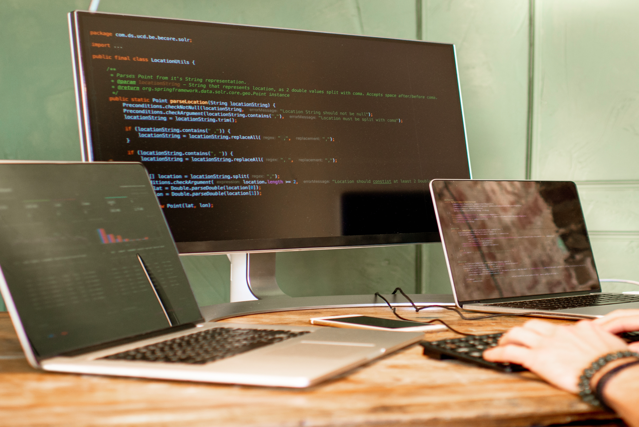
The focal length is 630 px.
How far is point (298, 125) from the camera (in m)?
1.05
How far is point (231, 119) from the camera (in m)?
1.00
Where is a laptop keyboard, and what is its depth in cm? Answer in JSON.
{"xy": [206, 345], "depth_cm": 69.7}
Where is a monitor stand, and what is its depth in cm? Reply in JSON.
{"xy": [273, 298], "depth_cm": 105.4}
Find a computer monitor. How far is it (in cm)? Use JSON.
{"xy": [273, 132], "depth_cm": 102.9}
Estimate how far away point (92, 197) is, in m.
0.77
